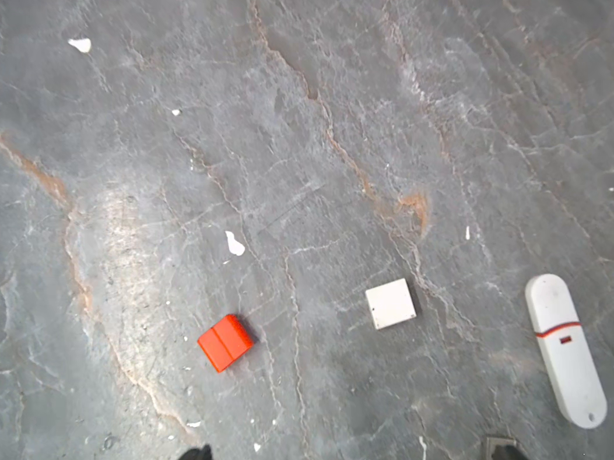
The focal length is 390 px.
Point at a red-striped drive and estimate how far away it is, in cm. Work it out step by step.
Pixel: (565, 351)
Opposite edges: (542, 359), (587, 344)
Apparent span = √((587 - 542)² + (359 - 344)²) = 47 px
Real span ≈ 2.0 cm
Depth = focal length × real span / apparent span = 390 × 2.0 / 47 = 16.6 cm
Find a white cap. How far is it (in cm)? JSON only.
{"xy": [391, 304], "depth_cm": 16.5}
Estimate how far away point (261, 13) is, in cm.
19.2
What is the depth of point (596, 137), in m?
0.188
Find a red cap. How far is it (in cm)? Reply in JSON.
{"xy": [225, 343], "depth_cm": 16.0}
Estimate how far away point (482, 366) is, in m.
0.170
